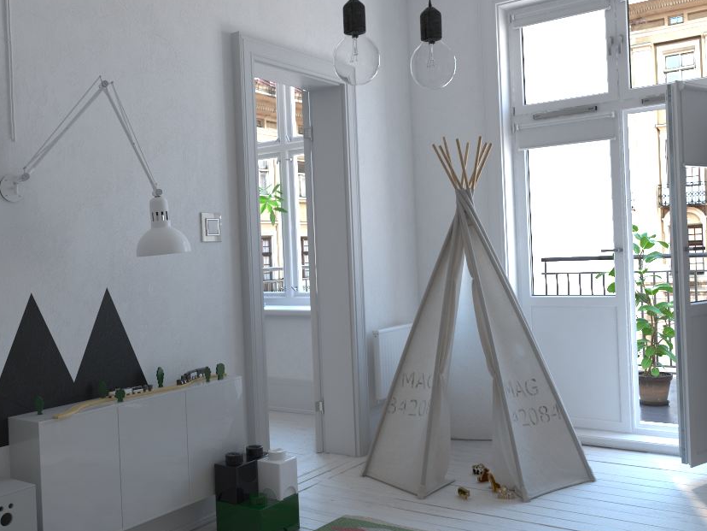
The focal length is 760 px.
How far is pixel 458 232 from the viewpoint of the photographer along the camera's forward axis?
3924 millimetres

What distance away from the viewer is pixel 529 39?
454cm

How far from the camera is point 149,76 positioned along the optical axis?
3.07m

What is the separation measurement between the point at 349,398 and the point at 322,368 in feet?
0.79

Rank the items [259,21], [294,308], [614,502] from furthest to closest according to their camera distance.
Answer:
[294,308]
[259,21]
[614,502]

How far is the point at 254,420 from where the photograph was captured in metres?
3.48

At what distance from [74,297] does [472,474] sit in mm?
2149

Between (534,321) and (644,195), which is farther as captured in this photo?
(644,195)

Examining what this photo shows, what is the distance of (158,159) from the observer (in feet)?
10.2

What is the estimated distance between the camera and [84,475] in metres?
2.57

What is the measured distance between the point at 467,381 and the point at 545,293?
28.7 inches

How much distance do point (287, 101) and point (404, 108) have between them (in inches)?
54.4

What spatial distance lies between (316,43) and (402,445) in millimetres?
2138

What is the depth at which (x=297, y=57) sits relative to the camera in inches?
150

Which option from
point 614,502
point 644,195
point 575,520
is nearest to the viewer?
point 575,520

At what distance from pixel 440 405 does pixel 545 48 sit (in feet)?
7.38

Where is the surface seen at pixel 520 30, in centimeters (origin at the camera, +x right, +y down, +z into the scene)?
(100, -141, 457)

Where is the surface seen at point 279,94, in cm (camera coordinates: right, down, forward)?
(-57, -133, 586)

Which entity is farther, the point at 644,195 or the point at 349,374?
the point at 644,195

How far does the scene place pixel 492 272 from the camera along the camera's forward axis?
3.87 meters

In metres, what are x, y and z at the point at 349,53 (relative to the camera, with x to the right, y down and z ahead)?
(-0.01, -0.32, 1.15)

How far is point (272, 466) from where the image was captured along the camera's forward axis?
3.05 metres

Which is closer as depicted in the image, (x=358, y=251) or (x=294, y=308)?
(x=358, y=251)
